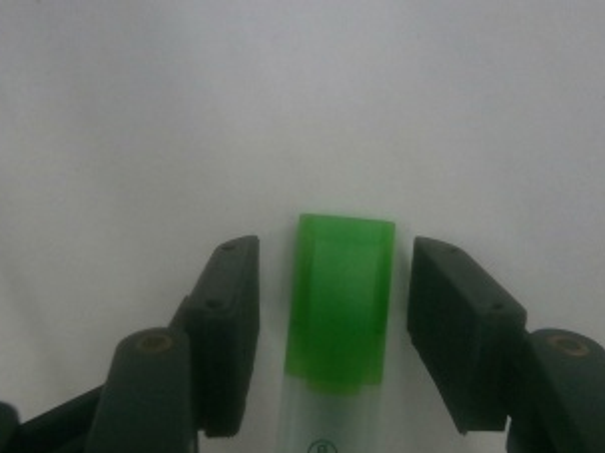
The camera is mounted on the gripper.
Camera-to-green cap range? -> I'd estimate 10.5 centimetres.
I'd like to know the width of the green cap. -> 2.3 centimetres, roughly.
Along its longest axis, how long is the green cap? -> Estimated 4.3 centimetres.
